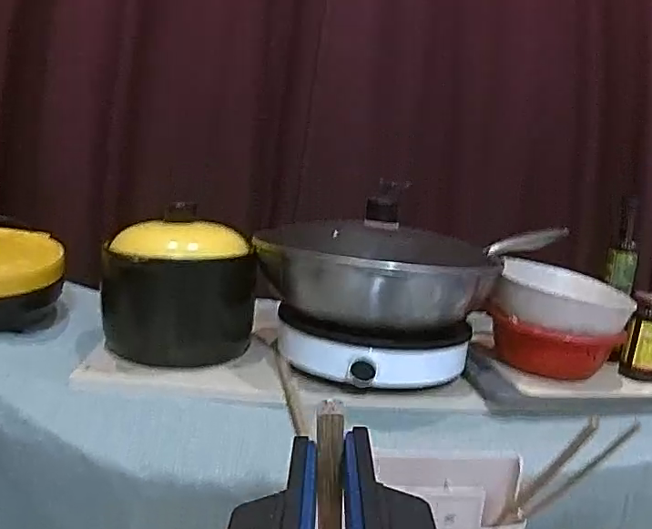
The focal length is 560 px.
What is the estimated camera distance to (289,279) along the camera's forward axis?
657 millimetres

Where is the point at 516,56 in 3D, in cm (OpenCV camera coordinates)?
(38.0, -42.3, 102.2)

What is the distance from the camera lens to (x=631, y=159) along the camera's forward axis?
3.253 feet

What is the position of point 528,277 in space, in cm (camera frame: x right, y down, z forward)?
(32.2, 1.7, 84.8)

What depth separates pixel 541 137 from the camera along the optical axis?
106.4 cm

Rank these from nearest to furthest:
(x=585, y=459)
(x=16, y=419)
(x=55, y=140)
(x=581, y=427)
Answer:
(x=16, y=419)
(x=585, y=459)
(x=581, y=427)
(x=55, y=140)

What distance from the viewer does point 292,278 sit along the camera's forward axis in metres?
0.652

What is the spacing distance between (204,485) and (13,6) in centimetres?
99.8

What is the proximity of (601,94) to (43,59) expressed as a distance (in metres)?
1.137

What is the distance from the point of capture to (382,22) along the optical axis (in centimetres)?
98.8

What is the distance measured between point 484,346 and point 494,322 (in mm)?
81

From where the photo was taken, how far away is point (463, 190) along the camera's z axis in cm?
107.6

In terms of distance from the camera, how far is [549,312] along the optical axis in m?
0.681

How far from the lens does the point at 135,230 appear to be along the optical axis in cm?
69.9

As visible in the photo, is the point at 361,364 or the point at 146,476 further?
the point at 361,364

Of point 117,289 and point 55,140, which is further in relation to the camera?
point 55,140

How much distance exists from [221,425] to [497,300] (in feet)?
1.336

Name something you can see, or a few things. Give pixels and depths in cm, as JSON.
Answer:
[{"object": "pale paper holder", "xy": [459, 507], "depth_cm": 38.3}, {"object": "white hob", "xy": [372, 352], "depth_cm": 61.8}, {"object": "grey-green cloth", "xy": [4, 421], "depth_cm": 52.8}, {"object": "lidded wok", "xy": [377, 275], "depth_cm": 59.9}, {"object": "yellow lid", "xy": [179, 241], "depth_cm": 67.0}]
